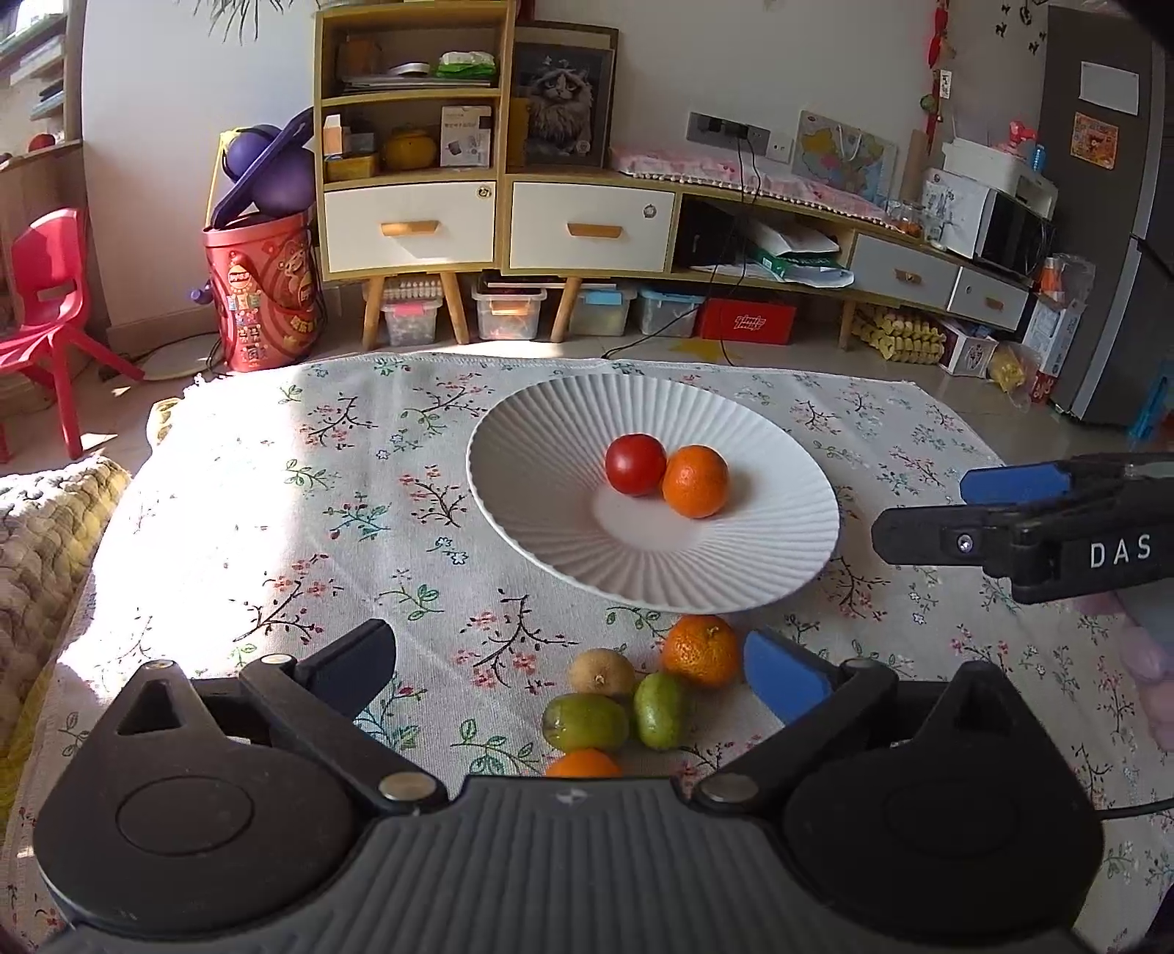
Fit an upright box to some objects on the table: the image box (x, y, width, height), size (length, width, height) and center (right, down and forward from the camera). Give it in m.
- green oval fruit: [633, 672, 57, 79], [0.028, 0.021, 0.022], [0.030, 0.098, 0.208] m
- brown round fruit: [566, 649, 70, 47], [0.028, 0.018, 0.018], [0.007, 0.086, 0.222] m

